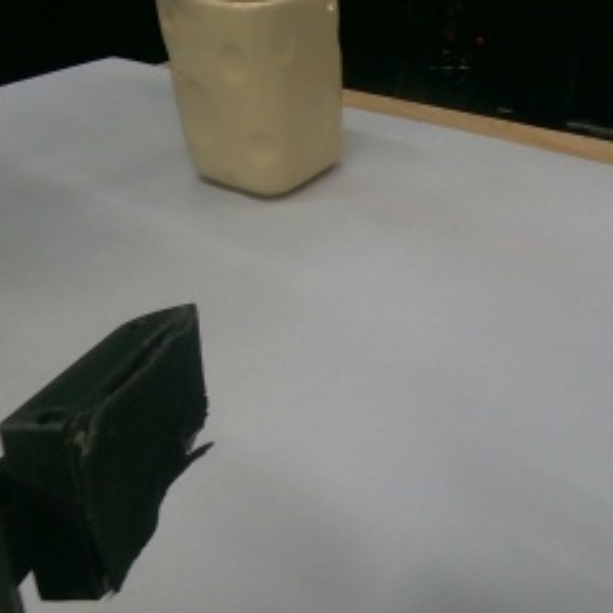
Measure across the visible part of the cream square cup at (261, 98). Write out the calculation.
True size ≈ 9.8 cm
Edge pixels: (177, 98), (340, 98)
Size in pixels = 340 - 177 = 163 px
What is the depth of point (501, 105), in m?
1.89
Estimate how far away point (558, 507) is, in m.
0.18
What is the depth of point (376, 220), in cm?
32.6
